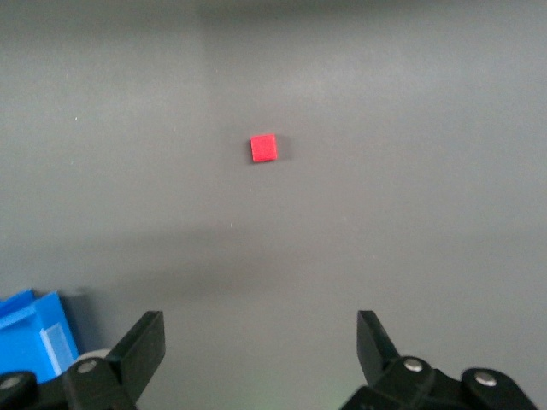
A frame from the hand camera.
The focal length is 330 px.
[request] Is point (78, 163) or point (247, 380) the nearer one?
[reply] point (78, 163)
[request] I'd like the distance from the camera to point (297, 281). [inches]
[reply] 22.4
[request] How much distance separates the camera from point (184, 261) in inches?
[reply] 22.0
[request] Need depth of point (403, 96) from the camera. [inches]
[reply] 19.9
